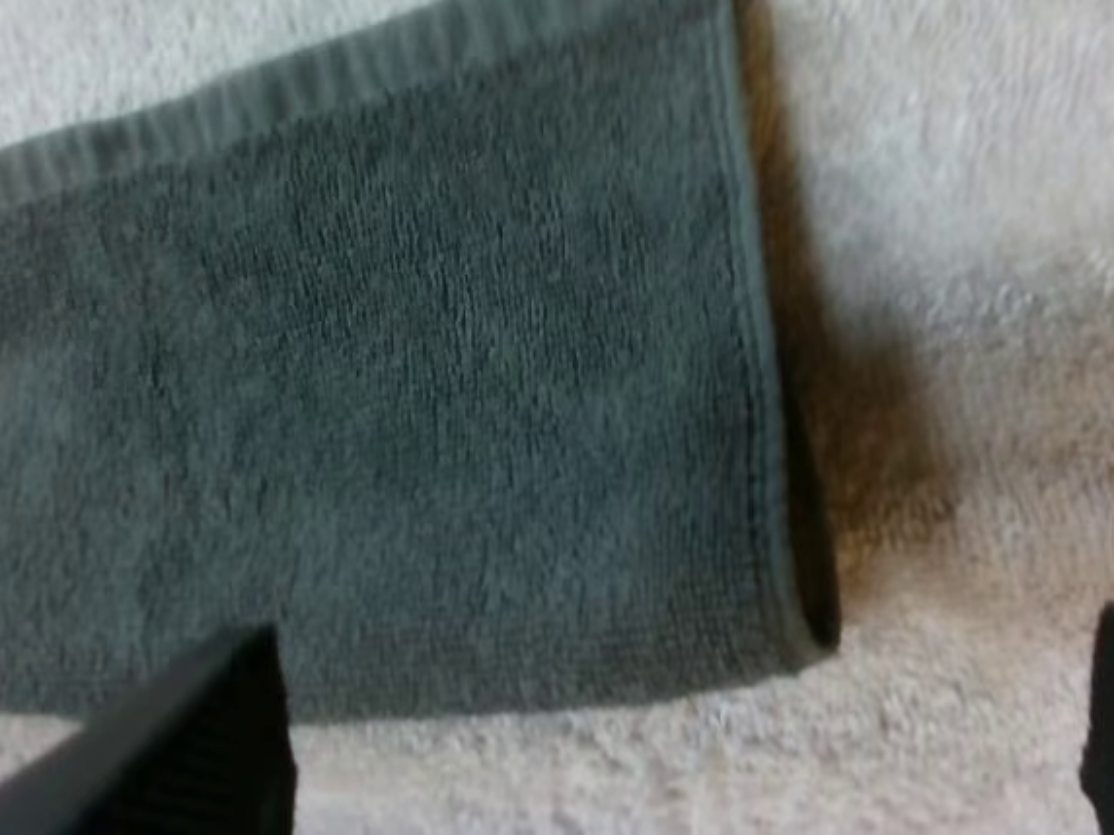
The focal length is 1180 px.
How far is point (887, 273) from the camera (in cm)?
21.2
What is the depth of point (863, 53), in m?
0.212
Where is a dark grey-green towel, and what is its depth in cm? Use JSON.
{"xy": [378, 339], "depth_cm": 25.0}
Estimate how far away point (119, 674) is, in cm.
28.6
